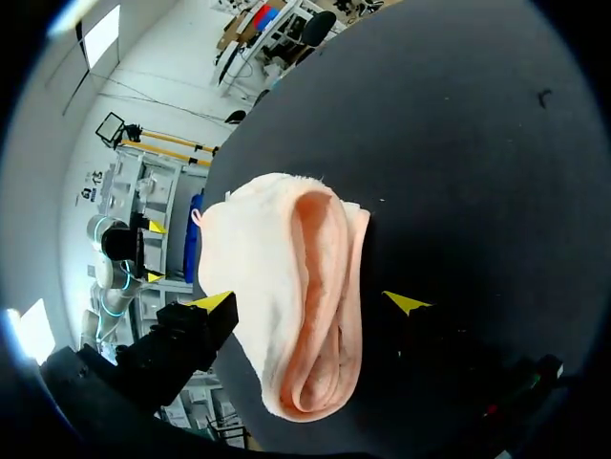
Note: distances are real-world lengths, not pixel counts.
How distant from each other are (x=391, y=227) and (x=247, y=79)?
9.086 ft

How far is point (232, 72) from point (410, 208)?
255.8 centimetres

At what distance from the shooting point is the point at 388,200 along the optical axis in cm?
11.6

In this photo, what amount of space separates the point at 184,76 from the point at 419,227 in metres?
2.83

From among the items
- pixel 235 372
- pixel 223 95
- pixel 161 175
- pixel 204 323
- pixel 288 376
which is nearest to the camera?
pixel 204 323

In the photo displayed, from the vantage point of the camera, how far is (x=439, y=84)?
8.7cm

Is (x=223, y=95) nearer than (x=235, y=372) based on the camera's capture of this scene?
No

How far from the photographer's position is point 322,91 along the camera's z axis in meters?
0.19

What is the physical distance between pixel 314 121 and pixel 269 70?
2611 millimetres

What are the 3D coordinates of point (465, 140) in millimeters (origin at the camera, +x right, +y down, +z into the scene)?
(84, -47, 77)

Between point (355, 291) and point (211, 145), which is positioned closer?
point (355, 291)

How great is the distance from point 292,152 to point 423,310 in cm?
20.3

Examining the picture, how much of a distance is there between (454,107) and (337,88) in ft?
0.43

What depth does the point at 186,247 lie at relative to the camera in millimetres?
1700

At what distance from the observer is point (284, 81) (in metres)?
0.30

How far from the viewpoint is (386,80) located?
0.407 ft

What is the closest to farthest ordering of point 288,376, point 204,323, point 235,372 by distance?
point 204,323, point 288,376, point 235,372

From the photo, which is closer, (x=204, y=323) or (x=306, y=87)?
(x=204, y=323)

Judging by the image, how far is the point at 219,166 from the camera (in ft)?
1.85

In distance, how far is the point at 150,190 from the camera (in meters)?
1.46

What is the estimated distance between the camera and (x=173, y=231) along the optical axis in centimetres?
175.5

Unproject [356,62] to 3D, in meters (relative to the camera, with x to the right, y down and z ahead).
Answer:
(0.049, -0.172, 0.154)

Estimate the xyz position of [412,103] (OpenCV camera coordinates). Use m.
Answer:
(0.070, -0.084, 0.105)
